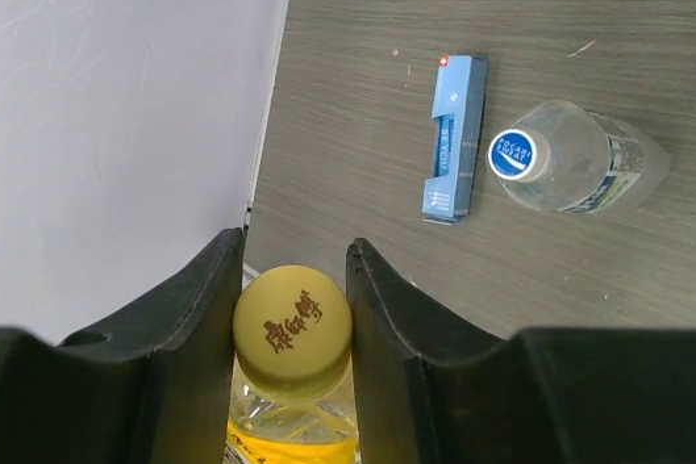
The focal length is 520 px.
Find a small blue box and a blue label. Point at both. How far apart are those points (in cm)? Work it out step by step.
Small blue box: pixel (461, 80), depth ≈ 50.1 cm
Blue label: pixel (509, 153), depth ≈ 29.2 cm
Offset in the image plane ≈ 9.1 cm
Depth offset = 50.1 − 29.2 = 20.9 cm
Straight-line distance = √(offset in the image plane² + depth offset²) = √(9.1² + 20.9²) = 22.8 cm
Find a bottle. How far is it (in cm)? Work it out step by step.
Position in the image: (574, 159)
Edge pixels: (559, 210), (596, 113)
Size in pixels = √((596 − 559)² + (210 − 113)²) = 104 px
Physical size ≈ 6.3 cm
Depth = focal length × physical size / size in pixels = 520 × 6.3 / 104 = 31.5 cm
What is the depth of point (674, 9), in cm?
39.7
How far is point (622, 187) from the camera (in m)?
0.34
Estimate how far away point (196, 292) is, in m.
0.10
